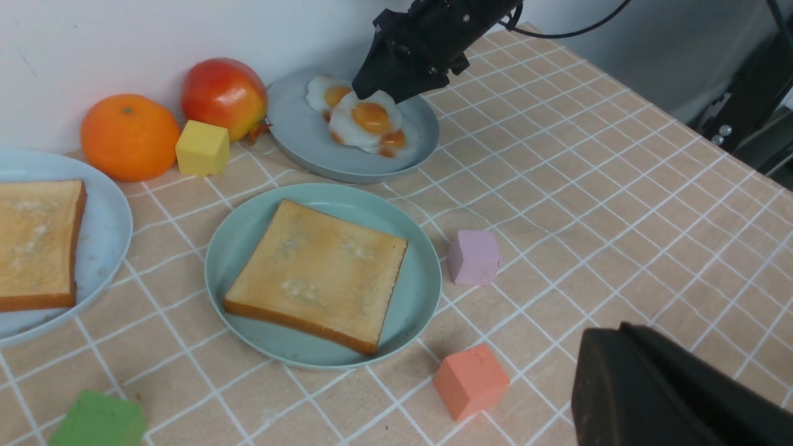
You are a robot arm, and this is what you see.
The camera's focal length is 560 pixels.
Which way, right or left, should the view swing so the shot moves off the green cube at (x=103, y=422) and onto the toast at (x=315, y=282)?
right
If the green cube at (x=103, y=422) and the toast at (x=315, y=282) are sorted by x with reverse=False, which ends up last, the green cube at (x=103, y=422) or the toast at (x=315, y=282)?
the toast
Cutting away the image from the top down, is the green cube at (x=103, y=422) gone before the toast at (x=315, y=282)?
no
